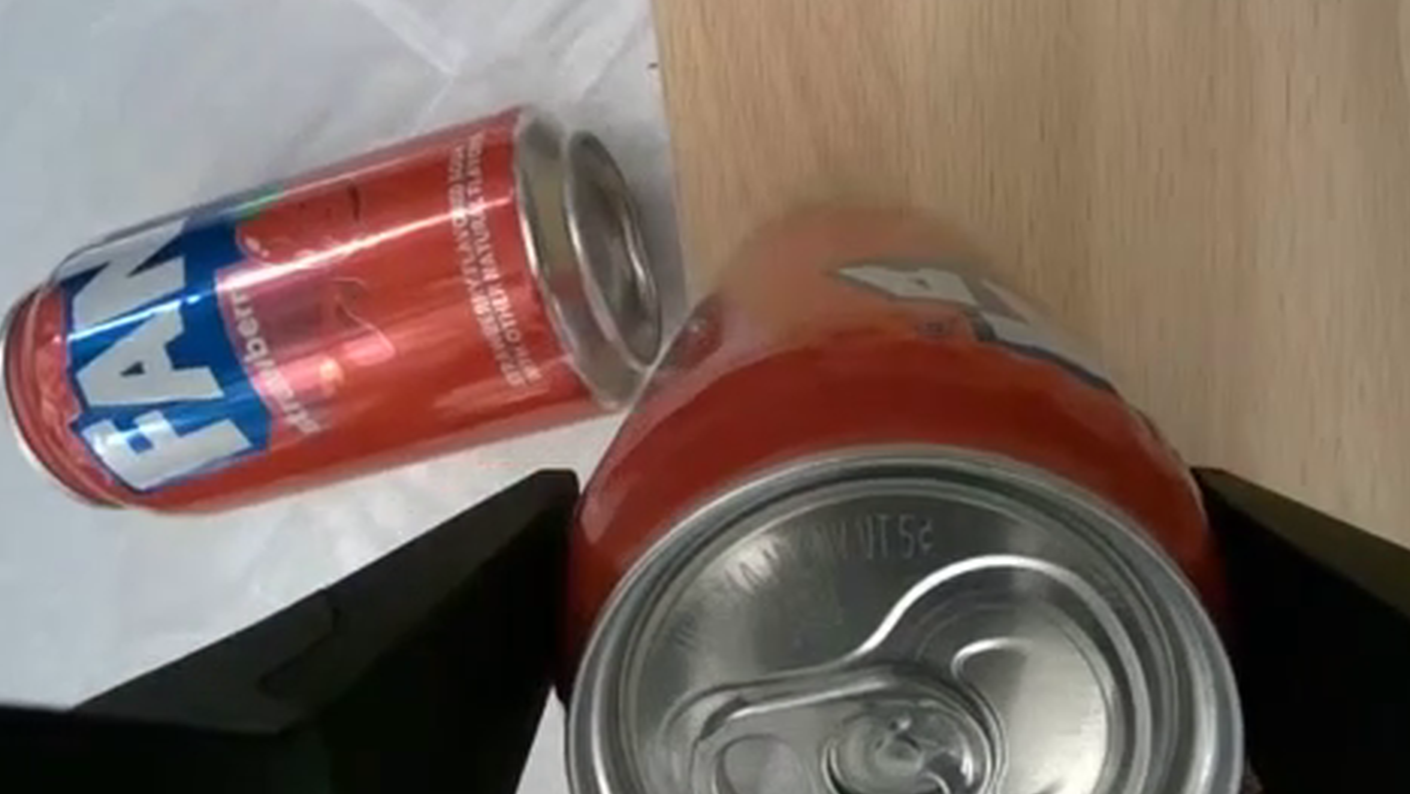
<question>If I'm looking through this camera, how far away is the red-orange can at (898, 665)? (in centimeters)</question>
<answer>Close to 7.9 cm.</answer>
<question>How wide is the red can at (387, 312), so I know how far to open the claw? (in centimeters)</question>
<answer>Around 5.8 cm, I'd say.</answer>
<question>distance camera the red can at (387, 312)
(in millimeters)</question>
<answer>The red can at (387, 312) sits about 178 mm away.</answer>
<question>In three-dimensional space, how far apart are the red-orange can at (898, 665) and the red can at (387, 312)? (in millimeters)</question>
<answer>That's roughly 131 mm.</answer>
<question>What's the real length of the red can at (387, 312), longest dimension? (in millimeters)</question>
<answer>Looks like 127 mm.</answer>
